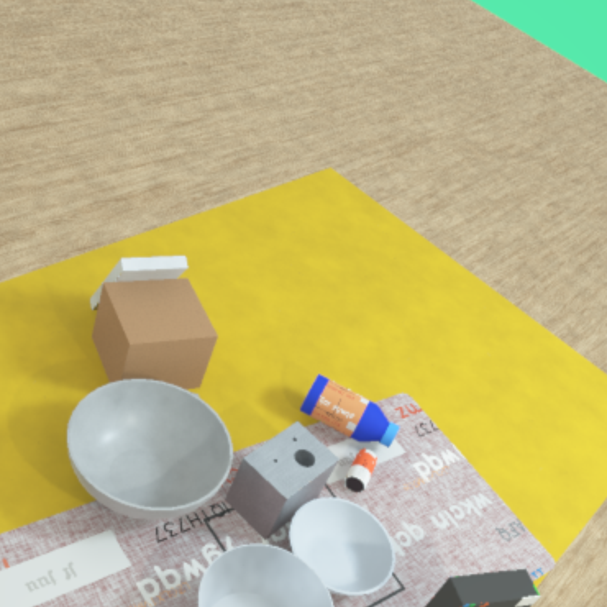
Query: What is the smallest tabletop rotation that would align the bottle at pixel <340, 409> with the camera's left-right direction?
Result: 21°.
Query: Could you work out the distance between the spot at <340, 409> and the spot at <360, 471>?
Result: 8 cm.
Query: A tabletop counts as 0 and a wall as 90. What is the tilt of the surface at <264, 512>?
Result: 90°.
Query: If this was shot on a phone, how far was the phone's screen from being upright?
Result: 37°.
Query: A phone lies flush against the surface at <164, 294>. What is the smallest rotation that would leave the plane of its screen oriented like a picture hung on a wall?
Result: 90°.
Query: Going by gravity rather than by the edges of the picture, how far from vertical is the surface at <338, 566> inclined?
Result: 90°.
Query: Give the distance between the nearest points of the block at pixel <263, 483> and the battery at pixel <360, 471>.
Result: 4 cm.
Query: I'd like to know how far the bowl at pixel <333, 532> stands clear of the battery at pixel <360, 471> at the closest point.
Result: 4 cm.
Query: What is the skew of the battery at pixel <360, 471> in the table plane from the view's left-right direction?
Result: 68°.
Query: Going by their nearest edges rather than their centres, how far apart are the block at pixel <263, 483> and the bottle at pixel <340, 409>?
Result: 8 cm.
